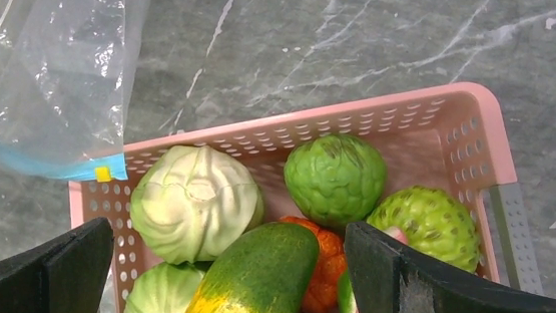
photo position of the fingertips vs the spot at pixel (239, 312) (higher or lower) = higher
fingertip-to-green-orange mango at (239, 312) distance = 8cm
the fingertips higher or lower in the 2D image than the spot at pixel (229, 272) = higher
